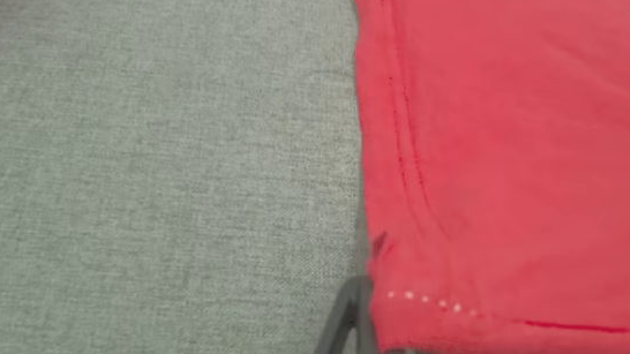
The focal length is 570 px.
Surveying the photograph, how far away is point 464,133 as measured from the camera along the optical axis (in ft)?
0.622

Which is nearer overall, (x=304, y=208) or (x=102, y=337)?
(x=102, y=337)

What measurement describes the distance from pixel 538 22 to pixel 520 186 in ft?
0.348

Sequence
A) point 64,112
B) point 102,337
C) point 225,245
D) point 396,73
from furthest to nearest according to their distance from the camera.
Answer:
1. point 396,73
2. point 64,112
3. point 225,245
4. point 102,337

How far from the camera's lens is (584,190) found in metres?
0.176

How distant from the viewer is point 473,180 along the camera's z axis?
0.173 metres

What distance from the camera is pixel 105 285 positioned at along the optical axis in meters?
0.149

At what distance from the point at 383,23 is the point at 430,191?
9.3 centimetres

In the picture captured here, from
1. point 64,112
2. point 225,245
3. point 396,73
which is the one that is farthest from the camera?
point 396,73

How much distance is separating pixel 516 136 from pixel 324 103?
0.222 ft

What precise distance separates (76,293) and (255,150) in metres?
0.070

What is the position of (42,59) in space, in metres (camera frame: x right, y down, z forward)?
(-0.093, -0.039, 0.206)

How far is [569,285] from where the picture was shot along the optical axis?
5.66 inches

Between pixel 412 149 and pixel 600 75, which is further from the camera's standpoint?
pixel 600 75

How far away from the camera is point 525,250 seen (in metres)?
0.152

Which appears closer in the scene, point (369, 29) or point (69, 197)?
point (69, 197)

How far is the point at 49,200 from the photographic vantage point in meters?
0.165

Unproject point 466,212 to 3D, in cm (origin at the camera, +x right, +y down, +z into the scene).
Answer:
(4.5, 1.0, 16.1)

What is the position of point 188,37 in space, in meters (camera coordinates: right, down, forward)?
(-0.046, -0.051, 0.222)

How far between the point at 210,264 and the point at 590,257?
108 millimetres

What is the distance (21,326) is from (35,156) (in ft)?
0.186

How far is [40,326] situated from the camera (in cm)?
14.0

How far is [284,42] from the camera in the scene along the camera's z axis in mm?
227
